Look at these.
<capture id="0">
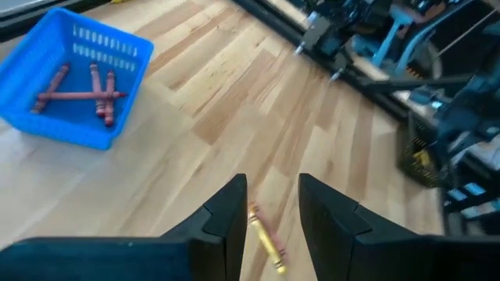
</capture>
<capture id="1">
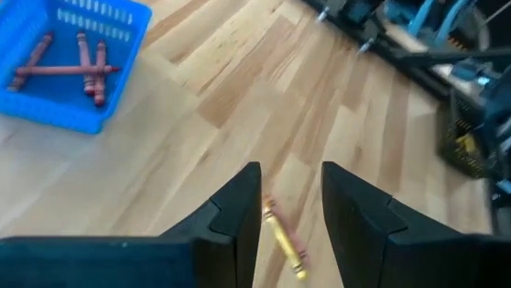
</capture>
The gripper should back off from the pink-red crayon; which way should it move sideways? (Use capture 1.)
right
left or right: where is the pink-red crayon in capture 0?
left
